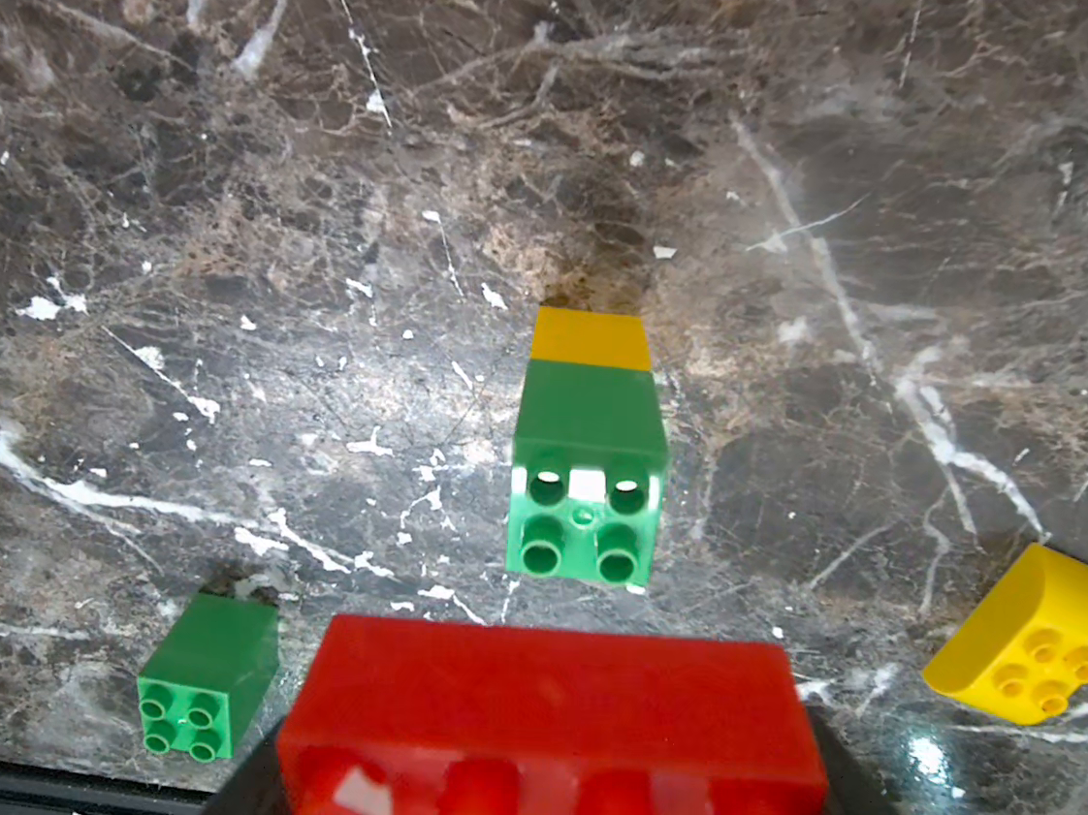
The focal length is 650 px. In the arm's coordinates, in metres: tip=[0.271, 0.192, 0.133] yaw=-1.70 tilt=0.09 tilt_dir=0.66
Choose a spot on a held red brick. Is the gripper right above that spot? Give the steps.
Held red brick: pixel (552, 763)
Spot straight below the gripper: (551, 745)
Gap right in the picture ~ 0.001 m
Gap up in the picture ~ 0.017 m, ignoring height (the point only appears below the landing spot because of the viewpoint)
Picture right, in the arm's axes = (cos(yaw), sin(yaw)) = (cos(-1.70), sin(-1.70)) = (-0.129, -0.992)
Picture up, in the arm's axes = (-sin(yaw), cos(yaw)) = (0.992, -0.129)
Move = gap right * picture right + gap up * picture up = 0.001 * (-0.129, -0.992) + 0.017 * (0.992, -0.129) = (0.017, -0.003) m
New position = tip + move = (0.271, 0.192) + (0.017, -0.003) = (0.288, 0.189) m
Distance to move = sqrt(0.017**2 + (-0.003)**2) = 0.017 m
Lined up (within 0.02 m)? 0.017 < 0.02, so yes
